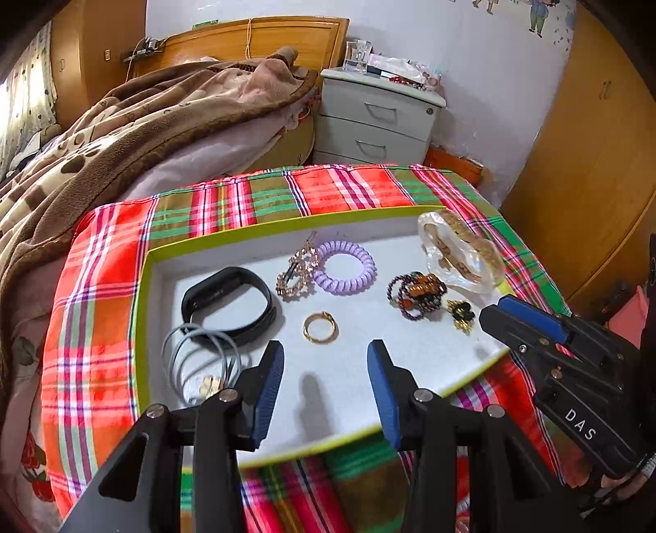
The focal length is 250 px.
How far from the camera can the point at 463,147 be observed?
914mm

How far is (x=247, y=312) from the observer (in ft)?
0.56

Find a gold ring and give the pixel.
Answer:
[321, 326]

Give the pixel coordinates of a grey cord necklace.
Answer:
(197,361)

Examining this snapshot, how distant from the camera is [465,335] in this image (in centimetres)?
17.9

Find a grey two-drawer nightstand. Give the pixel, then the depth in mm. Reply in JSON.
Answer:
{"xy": [377, 119], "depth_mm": 673}

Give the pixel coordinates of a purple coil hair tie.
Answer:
[345,267]

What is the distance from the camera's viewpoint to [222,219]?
0.22 meters

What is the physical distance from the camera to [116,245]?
18.1 cm

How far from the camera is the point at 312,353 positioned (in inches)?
6.21

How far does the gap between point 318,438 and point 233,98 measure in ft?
2.94

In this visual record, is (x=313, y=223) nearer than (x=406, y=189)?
Yes

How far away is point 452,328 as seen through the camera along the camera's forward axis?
0.18 m

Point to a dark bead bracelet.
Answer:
(416,295)

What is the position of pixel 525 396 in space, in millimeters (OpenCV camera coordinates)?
(174, 99, 149)

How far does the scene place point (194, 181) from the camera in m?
0.39

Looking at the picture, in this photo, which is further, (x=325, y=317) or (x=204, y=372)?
(x=325, y=317)

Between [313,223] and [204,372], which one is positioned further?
[313,223]

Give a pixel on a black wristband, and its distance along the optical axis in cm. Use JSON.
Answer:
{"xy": [228, 304], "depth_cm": 17.1}

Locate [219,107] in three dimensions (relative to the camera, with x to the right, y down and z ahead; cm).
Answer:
(-23.1, -38.4, 42.1)

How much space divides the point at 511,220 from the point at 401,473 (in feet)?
4.51

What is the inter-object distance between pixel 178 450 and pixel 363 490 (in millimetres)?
108

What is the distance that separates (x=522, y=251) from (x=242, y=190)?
1.173ft
